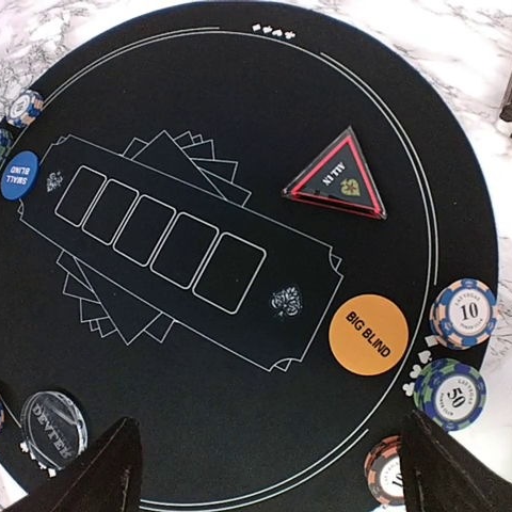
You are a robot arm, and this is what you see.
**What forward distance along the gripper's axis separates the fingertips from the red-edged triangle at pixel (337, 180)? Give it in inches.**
Still 6.7 inches.

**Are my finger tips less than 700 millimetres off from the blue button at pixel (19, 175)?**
Yes

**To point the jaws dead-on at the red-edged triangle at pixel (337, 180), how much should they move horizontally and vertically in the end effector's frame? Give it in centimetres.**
It's 4.5 centimetres to the right and 2.7 centimetres up.

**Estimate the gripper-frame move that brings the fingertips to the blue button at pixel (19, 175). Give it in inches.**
In the gripper's frame, the offset from the fingertips to the blue button at pixel (19, 175) is 8.9 inches to the left, 1.2 inches up and 8.7 inches forward.

